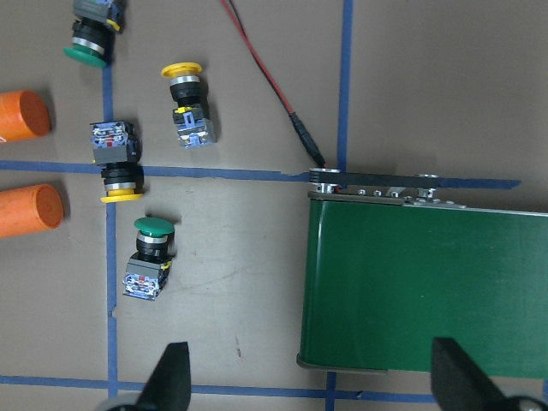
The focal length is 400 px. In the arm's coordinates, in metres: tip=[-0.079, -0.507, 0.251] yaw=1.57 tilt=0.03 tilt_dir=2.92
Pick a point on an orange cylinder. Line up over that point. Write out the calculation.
Orange cylinder: at (31, 209)
Spot straight below the gripper: (288, 241)
Error right in the picture ≈ -0.242 m
Error up in the picture ≈ 0.044 m
Picture right, in the arm's axes = (cos(yaw), sin(yaw)) = (cos(1.57), sin(1.57)) = (0.001, 1.000)
Picture up, in the arm's axes = (-sin(yaw), cos(yaw)) = (-1.000, 0.001)
Move = error right × picture right + error up × picture up = -0.242 × (0.001, 1.000) + 0.044 × (-1.000, 0.001) = (-0.044, -0.242) m
Target = tip + move = (-0.079, -0.507) + (-0.044, -0.242) = (-0.123, -0.749) m
Length of the move = √((-0.044)² + (-0.242)²) = 0.246 m
Lined up before the move (within 0.02 m)? 0.246 ≥ 0.02, so no
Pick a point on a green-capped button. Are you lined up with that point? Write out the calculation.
Green-capped button: at (152, 227)
Spot straight below the gripper: (288, 241)
Error right in the picture ≈ -0.133 m
Error up in the picture ≈ 0.022 m
Picture right, in the arm's axes = (cos(yaw), sin(yaw)) = (cos(1.57), sin(1.57)) = (0.001, 1.000)
Picture up, in the arm's axes = (-sin(yaw), cos(yaw)) = (-1.000, 0.001)
Move = error right × picture right + error up × picture up = -0.133 × (0.001, 1.000) + 0.022 × (-1.000, 0.001) = (-0.022, -0.133) m
Target = tip + move = (-0.079, -0.507) + (-0.022, -0.133) = (-0.101, -0.640) m
Length of the move = √((-0.022)² + (-0.133)²) = 0.135 m
Lined up (within 0.02 m)? 0.135 ≥ 0.02, so no
